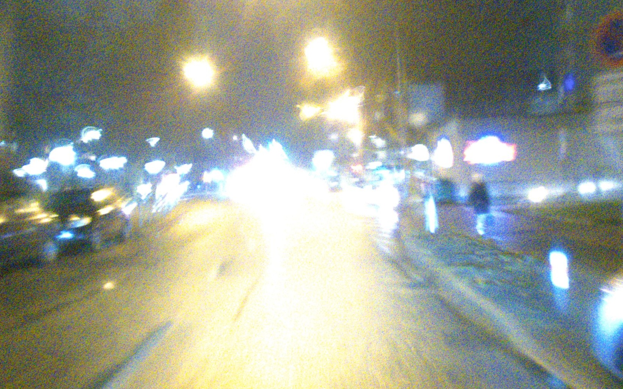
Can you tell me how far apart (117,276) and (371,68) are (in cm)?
3276

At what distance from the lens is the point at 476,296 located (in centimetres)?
746

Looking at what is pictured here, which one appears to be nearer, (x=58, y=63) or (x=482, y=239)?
(x=482, y=239)

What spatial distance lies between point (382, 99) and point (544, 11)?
3713 centimetres

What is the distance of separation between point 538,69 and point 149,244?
10.9m

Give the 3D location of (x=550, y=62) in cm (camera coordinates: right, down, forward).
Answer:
(262, -138, 661)

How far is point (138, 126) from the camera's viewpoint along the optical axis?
55.1 metres

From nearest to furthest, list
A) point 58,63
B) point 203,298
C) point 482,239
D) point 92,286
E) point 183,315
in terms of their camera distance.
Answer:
point 183,315 < point 203,298 < point 92,286 < point 482,239 < point 58,63

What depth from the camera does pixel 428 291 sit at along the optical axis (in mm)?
8328

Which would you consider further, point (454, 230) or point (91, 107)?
point (91, 107)

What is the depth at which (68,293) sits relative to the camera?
8.48 m

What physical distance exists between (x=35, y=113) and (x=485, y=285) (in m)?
49.6

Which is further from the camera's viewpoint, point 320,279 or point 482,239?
point 482,239

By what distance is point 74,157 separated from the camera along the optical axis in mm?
59748

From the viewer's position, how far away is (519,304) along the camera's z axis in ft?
22.2

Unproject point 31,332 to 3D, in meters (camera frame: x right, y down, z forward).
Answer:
(-2.79, 1.31, 6.20)

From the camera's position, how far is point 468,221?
1606 centimetres

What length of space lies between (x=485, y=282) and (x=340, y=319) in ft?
8.44

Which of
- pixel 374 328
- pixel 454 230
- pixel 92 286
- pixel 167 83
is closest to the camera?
pixel 374 328

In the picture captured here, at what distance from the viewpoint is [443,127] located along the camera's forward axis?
54.1ft

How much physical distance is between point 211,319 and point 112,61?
50092mm

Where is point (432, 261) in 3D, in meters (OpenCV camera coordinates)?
(2.14, 1.14, 10.79)

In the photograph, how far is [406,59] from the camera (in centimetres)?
4456
